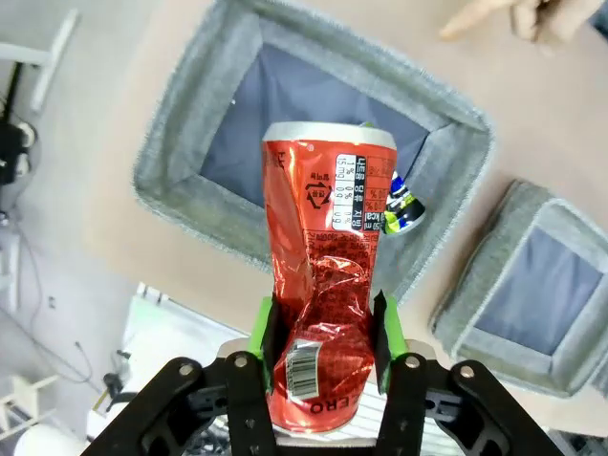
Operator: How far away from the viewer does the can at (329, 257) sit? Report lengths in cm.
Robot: Depth: 12.0 centimetres.
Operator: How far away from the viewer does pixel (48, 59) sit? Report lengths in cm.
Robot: Depth: 112.9 centimetres.
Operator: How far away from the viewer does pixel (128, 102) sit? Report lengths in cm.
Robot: Depth: 35.7 centimetres.
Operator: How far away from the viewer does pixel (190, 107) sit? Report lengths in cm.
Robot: Depth: 33.6 centimetres.
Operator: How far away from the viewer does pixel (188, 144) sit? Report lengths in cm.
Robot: Depth: 35.9 centimetres.
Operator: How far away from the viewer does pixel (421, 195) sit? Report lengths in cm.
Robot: Depth: 36.0 centimetres.
